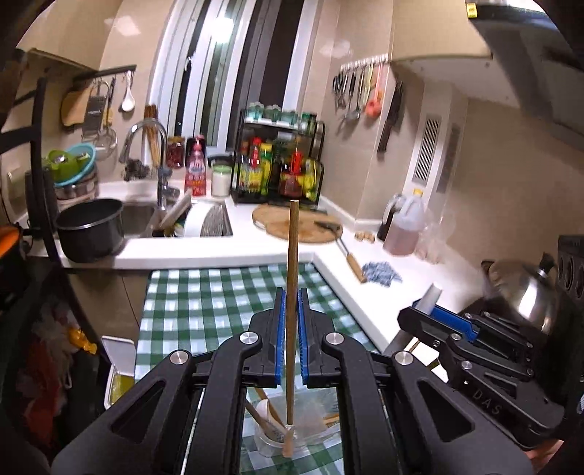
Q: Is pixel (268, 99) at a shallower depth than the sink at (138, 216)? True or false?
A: False
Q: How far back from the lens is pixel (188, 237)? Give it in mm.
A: Depth: 646 millimeters.
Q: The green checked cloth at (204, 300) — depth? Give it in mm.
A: The green checked cloth at (204, 300) sits about 484 millimeters away.
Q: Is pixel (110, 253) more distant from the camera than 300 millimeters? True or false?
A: True
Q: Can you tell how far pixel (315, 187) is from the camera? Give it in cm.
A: Depth: 104.7 centimeters.
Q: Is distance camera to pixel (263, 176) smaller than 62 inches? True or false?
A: True
